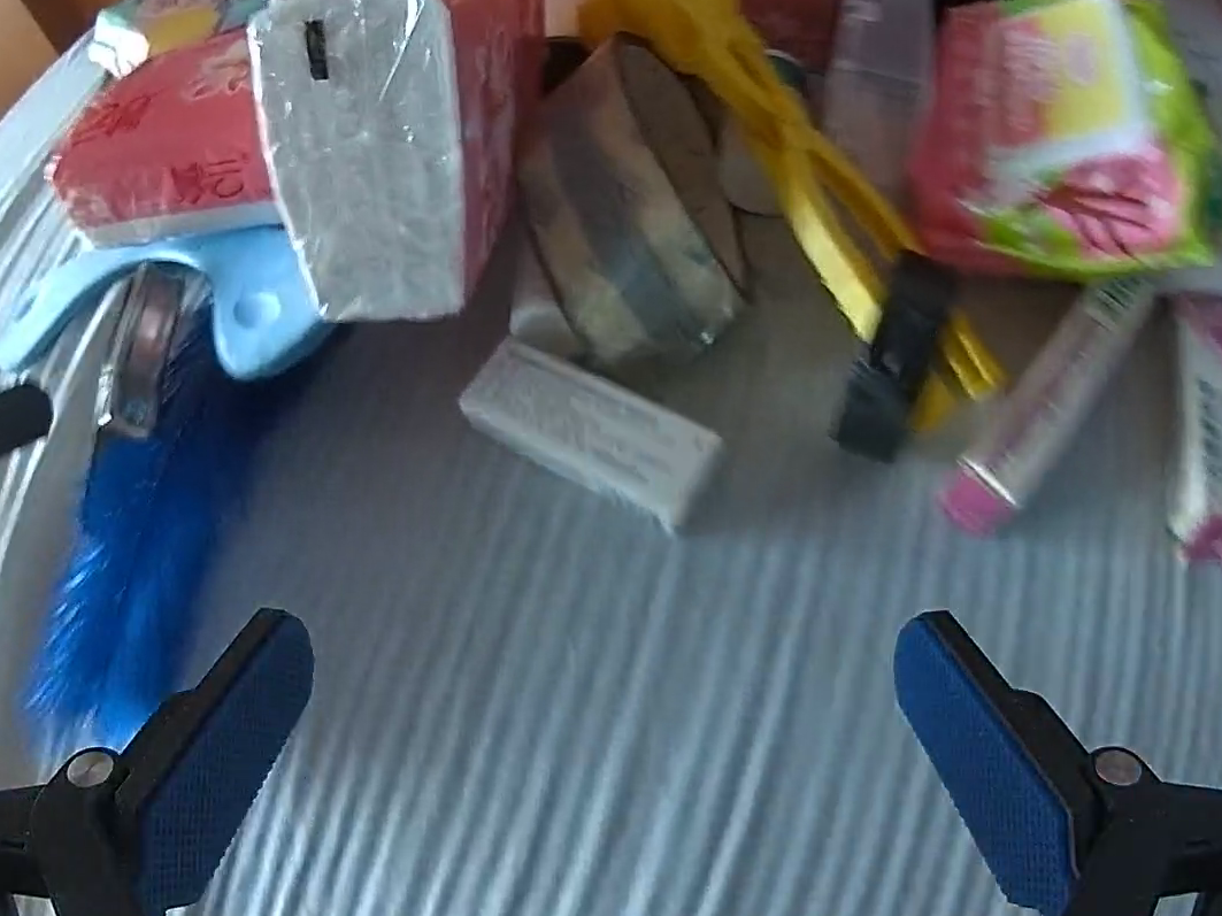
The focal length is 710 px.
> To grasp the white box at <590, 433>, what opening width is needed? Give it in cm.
2.8 centimetres
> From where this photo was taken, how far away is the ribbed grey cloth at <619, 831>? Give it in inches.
5.9 inches
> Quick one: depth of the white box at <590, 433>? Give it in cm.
18.6 centimetres
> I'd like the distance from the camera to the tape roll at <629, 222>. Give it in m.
0.176 metres
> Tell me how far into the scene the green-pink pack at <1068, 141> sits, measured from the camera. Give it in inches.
6.6 inches
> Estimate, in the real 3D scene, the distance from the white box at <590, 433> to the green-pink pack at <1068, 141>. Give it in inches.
6.5 inches
